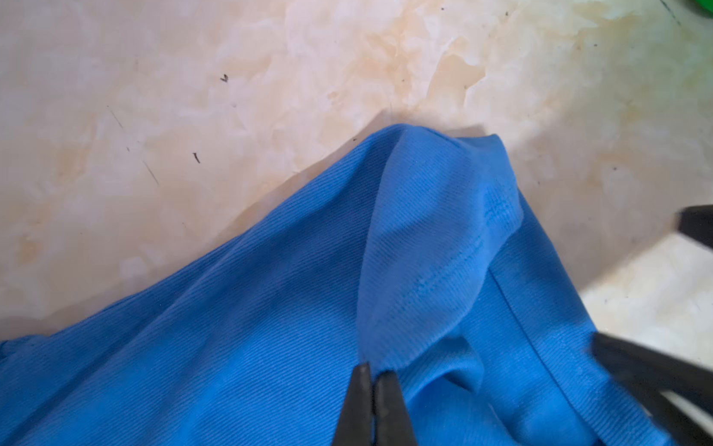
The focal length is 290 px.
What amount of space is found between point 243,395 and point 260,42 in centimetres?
18.7

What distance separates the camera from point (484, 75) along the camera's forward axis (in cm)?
18.3

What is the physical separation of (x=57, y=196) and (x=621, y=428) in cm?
32.9

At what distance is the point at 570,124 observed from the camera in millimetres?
183

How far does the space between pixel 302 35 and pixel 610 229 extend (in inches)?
8.95

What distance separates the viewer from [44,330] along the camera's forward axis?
0.16 m

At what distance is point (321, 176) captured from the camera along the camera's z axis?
160mm

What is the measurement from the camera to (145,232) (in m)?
0.17

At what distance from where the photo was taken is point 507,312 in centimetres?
16.9

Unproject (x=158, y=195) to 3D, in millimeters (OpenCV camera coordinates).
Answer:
(-111, -14, 168)

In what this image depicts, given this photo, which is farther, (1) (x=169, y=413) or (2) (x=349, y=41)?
(2) (x=349, y=41)

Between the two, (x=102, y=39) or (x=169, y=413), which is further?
(x=102, y=39)

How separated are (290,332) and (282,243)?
0.144 ft

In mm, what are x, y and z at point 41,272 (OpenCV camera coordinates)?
(-166, 24, 162)

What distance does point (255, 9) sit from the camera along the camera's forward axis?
0.590 feet

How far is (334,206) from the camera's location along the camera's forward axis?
0.537 feet

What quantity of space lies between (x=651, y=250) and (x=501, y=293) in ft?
0.35

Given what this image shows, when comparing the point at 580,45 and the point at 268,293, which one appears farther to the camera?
the point at 580,45

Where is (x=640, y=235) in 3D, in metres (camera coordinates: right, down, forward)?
(0.185, 0.008, 0.179)

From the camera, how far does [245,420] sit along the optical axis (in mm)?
151

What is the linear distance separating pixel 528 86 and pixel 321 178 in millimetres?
148
